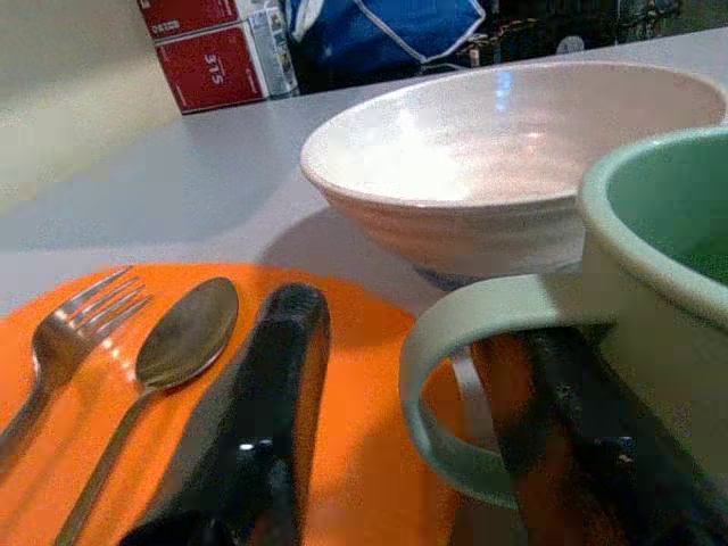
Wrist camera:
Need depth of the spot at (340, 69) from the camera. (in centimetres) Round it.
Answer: It's roughly 69 cm from the lens.
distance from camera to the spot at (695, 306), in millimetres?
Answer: It's about 63 mm away.
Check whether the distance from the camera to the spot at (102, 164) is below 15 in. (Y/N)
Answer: N
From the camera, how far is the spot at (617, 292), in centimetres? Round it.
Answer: 8 cm from the camera.
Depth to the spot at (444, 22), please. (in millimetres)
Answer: 630 mm.
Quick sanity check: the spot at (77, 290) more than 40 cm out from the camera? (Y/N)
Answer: N
